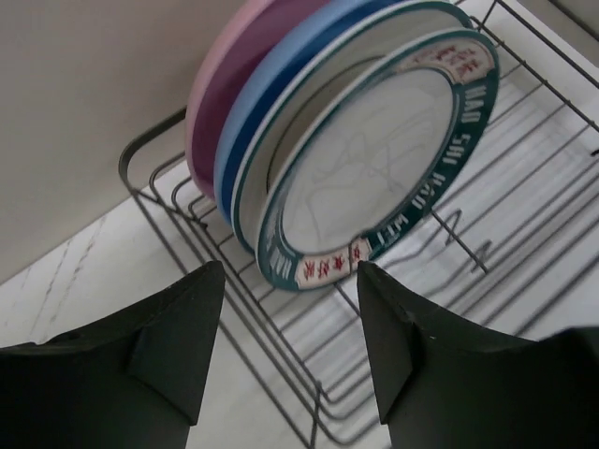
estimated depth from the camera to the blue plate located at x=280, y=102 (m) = 0.163
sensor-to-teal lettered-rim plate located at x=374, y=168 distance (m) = 0.255
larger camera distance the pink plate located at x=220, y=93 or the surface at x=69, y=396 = pink plate located at x=220, y=93
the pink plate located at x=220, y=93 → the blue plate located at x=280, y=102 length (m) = 0.039
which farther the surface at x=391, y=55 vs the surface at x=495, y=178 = surface at x=495, y=178
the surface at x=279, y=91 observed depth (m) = 0.168
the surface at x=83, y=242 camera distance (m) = 0.334
